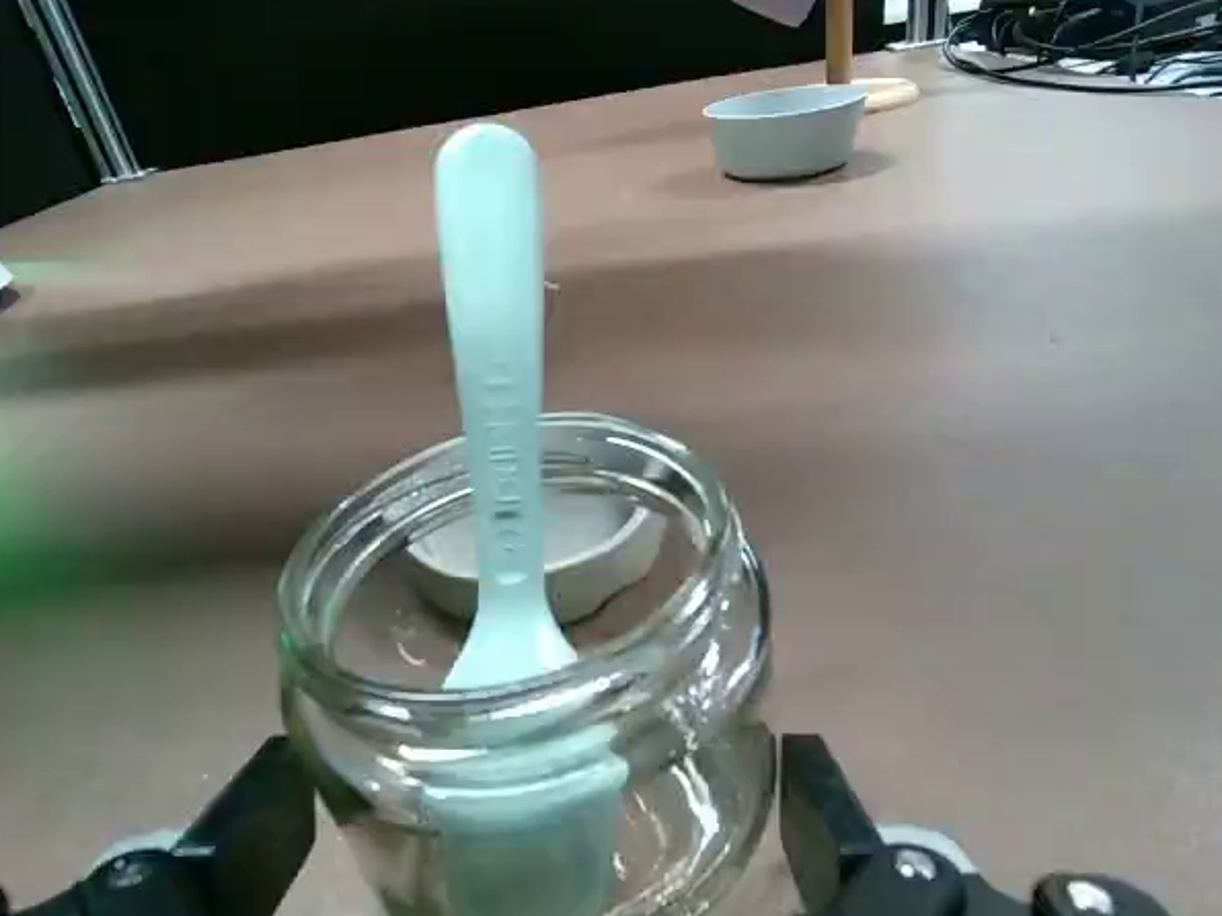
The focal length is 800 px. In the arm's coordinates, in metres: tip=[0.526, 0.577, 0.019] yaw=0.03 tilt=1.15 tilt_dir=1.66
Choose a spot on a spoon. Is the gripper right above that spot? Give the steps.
Spoon: at (493, 380)
Going straight down, the gripper lands at: (552, 744)
Gap right in the image: about 0.001 m
Gap up in the image: about 0.016 m
Image right, in the arm's axes = (cos(yaw), sin(yaw)) = (cos(0.03), sin(0.03)) = (1.000, 0.030)
Image up, in the arm's axes = (-sin(yaw), cos(yaw)) = (-0.030, 1.000)
Move = gap right * image right + gap up * image up = 0.001 * (1.000, 0.030) + 0.016 * (-0.030, 1.000) = (0.001, 0.016) m
Goal = tip + move = (0.526, 0.577) + (0.001, 0.016) = (0.527, 0.593) m
Length of the move = sqrt(0.001^2 + 0.016^2) = 0.016 m
Lined up (within 0.02 m)? 0.016 < 0.02, so yes
